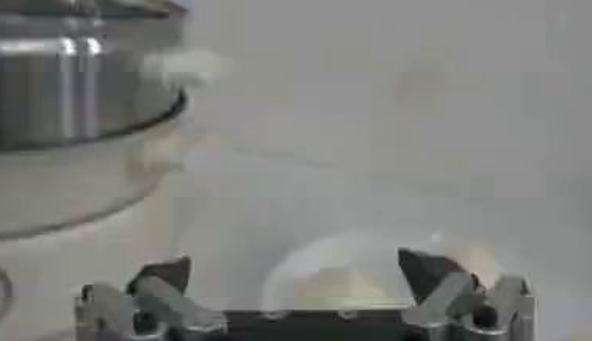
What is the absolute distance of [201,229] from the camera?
0.532 m

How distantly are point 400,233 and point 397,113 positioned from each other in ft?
0.673

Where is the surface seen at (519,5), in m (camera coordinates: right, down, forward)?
(0.263, -0.195, 0.610)

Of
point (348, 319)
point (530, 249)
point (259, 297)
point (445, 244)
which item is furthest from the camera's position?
point (530, 249)

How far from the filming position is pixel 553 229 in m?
0.649

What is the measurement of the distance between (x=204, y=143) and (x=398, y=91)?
28.4cm

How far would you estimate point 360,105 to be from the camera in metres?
0.688

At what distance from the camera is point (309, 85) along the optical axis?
0.692 metres

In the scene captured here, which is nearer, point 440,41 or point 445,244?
point 445,244

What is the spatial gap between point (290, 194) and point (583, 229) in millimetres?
370

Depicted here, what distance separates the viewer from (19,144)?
11.41 inches

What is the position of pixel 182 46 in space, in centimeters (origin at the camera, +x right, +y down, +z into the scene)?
(-8.5, -9.3, 38.1)

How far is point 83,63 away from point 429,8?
461 mm

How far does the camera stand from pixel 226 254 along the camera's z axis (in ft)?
1.637

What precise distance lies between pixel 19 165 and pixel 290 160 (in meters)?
0.465

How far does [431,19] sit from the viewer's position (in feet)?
2.080

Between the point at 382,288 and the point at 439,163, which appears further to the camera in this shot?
the point at 439,163

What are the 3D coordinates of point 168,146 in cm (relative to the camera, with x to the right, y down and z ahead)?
(-8.9, -1.7, 35.9)

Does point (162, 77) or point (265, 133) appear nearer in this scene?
point (162, 77)

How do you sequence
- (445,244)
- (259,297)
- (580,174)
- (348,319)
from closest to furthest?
(348,319), (259,297), (445,244), (580,174)

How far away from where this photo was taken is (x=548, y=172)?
670mm

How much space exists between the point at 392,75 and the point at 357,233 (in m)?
0.246

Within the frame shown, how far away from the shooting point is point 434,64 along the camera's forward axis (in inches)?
25.66
